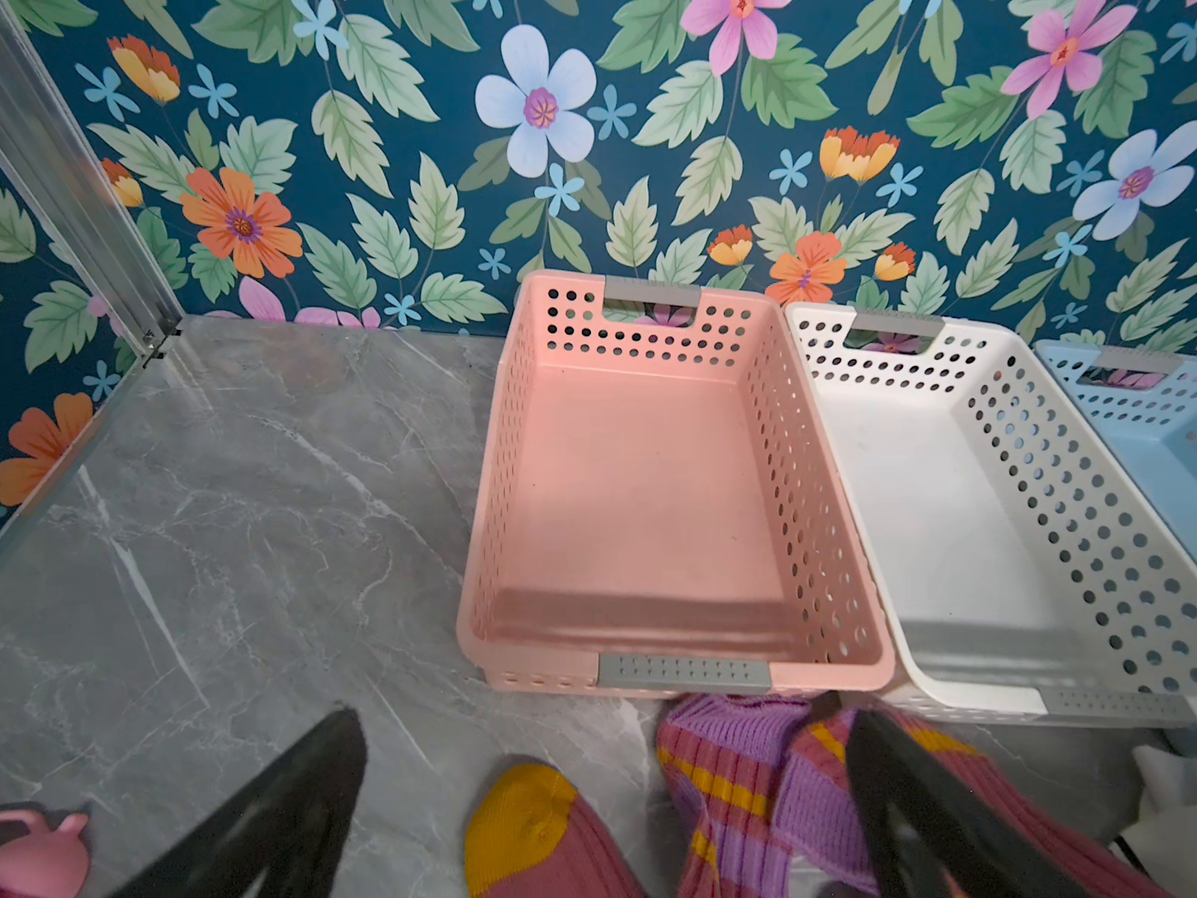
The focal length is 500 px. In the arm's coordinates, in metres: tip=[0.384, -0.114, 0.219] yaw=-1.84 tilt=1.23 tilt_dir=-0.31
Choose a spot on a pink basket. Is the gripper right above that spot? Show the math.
Pink basket: at (681, 673)
Where the gripper would land: (561, 865)
Gap right in the image: about 0.045 m
Gap up in the image: about 0.058 m
Image right, in the arm's axes = (cos(yaw), sin(yaw)) = (cos(-1.84), sin(-1.84)) = (-0.266, -0.964)
Image up, in the arm's axes = (-sin(yaw), cos(yaw)) = (0.964, -0.266)
Move = gap right * image right + gap up * image up = 0.045 * (-0.266, -0.964) + 0.058 * (0.964, -0.266) = (0.044, -0.059) m
Goal = tip + move = (0.384, -0.114) + (0.044, -0.059) = (0.428, -0.173) m
Length of the move = sqrt(0.044^2 + (-0.059)^2) = 0.074 m
Lined up (within 0.02 m)? 0.074 >= 0.02, so no
